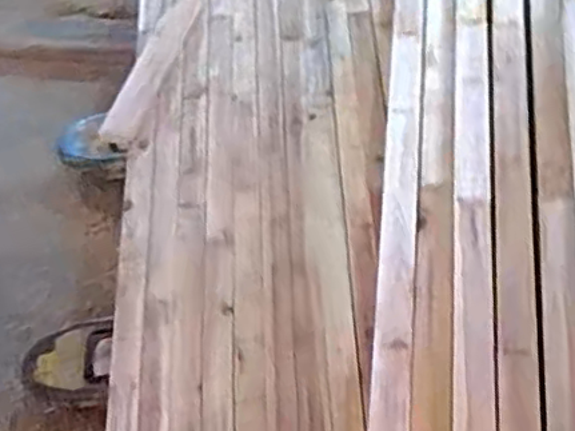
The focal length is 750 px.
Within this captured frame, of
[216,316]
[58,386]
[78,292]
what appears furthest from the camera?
[78,292]

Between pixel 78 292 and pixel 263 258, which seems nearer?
pixel 263 258

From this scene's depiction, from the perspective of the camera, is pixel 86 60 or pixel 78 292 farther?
pixel 86 60

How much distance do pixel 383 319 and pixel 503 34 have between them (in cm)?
47.1

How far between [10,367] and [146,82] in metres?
0.585

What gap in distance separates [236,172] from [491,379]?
1.938ft

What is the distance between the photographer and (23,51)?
6.312 ft

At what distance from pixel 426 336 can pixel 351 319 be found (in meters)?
0.256

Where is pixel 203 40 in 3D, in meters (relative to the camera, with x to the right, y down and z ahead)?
(-0.140, -0.297, 1.377)

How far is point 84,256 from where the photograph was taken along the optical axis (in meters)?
1.576

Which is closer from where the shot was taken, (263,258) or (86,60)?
(263,258)

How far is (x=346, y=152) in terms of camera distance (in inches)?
45.57

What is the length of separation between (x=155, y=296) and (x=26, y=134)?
2.905 feet

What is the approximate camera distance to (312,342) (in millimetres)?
990

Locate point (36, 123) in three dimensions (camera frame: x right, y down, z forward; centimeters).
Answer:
(-55.8, -19.9, 181.5)

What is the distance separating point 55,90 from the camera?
1.868 metres

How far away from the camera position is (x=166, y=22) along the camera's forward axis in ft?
4.612

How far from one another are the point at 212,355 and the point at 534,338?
0.442m

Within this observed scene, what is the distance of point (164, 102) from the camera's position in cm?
130.1

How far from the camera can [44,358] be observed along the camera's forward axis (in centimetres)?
137.9

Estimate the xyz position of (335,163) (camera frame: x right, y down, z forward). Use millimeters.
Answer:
(75, -77, 1156)

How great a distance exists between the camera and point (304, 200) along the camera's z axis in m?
1.129

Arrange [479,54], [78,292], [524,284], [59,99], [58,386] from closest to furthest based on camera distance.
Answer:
[524,284]
[479,54]
[58,386]
[78,292]
[59,99]
